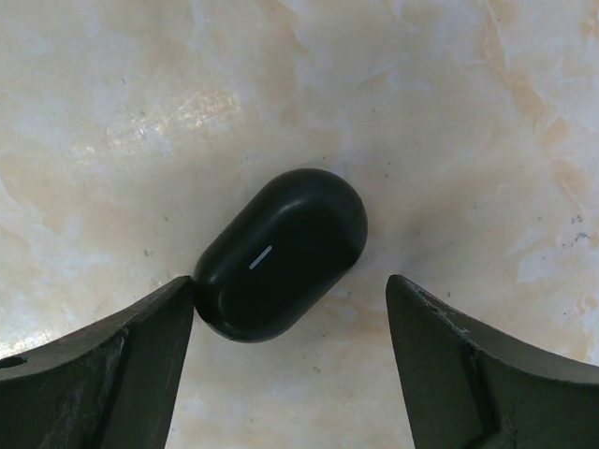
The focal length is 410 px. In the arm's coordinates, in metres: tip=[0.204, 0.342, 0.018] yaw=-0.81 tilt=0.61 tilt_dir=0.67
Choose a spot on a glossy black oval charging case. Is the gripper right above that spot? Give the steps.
Glossy black oval charging case: at (282, 253)
Going straight down, the gripper lands at: (289, 283)
Offset right in the picture ~ -0.004 m
Offset up in the picture ~ 0.018 m
Picture right, in the arm's axes = (cos(yaw), sin(yaw)) = (cos(-0.81), sin(-0.81)) = (0.689, -0.724)
Picture up, in the arm's axes = (-sin(yaw), cos(yaw)) = (0.724, 0.689)
Move = offset right * picture right + offset up * picture up = -0.004 * (0.689, -0.724) + 0.018 * (0.724, 0.689) = (0.010, 0.015) m
Target = tip + move = (0.204, 0.342) + (0.010, 0.015) = (0.214, 0.357) m
Distance to move = sqrt(0.010**2 + 0.015**2) = 0.018 m
Lined up (within 0.02 m)? 0.018 < 0.02, so yes
